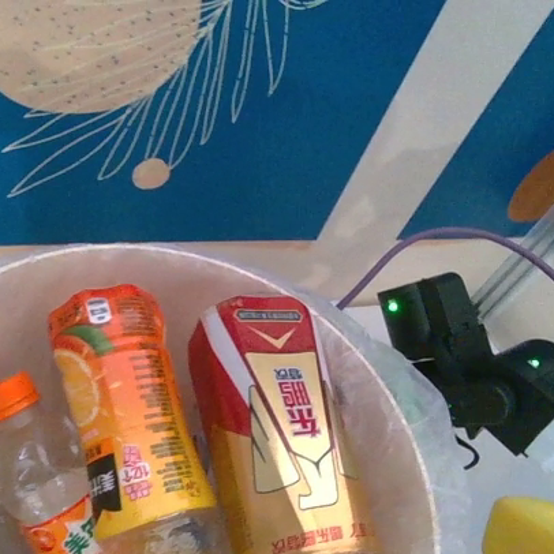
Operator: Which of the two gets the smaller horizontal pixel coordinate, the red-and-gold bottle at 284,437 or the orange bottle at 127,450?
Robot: the orange bottle
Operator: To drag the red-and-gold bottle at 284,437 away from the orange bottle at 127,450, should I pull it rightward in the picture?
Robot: yes
